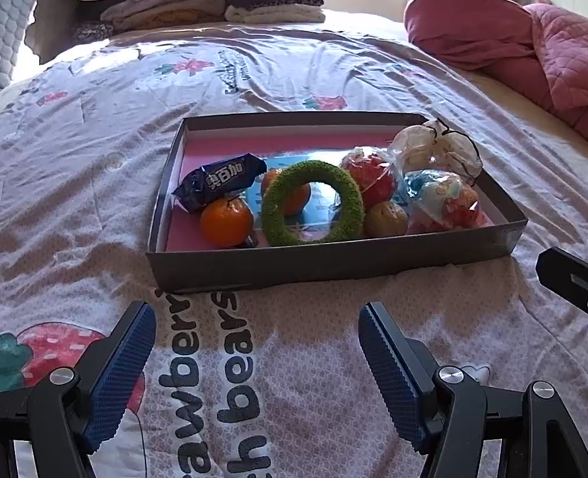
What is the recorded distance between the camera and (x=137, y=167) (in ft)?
1.070

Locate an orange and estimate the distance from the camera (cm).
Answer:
(225,223), 23.6 cm

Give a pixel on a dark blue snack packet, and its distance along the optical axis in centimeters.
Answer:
(223, 181), 24.5 centimeters

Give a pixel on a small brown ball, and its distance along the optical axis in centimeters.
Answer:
[386, 220], 24.7 centimeters

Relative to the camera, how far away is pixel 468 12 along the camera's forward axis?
2.273 ft

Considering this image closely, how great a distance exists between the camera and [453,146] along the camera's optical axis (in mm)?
304

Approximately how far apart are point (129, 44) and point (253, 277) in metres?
0.843

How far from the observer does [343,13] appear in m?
1.378

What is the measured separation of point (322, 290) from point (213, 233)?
8.6 cm

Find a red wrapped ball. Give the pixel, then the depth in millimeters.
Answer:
[371, 177], 257 millimeters

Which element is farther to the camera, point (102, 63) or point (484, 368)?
point (102, 63)

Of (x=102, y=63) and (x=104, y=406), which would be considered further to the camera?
(x=102, y=63)

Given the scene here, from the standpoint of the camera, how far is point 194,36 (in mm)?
771

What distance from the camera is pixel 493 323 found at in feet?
0.689

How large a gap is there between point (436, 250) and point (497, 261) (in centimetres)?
7.3

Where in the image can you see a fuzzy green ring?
[313,203]

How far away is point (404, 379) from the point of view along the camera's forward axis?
82mm

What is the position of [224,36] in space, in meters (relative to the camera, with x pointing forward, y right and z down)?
(0.776, -0.173, -0.533)

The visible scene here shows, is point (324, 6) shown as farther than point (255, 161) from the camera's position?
Yes

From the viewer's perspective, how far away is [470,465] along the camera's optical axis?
50 mm

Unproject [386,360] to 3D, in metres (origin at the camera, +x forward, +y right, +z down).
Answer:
(0.095, 0.028, 0.036)

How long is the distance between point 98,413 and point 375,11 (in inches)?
127.54
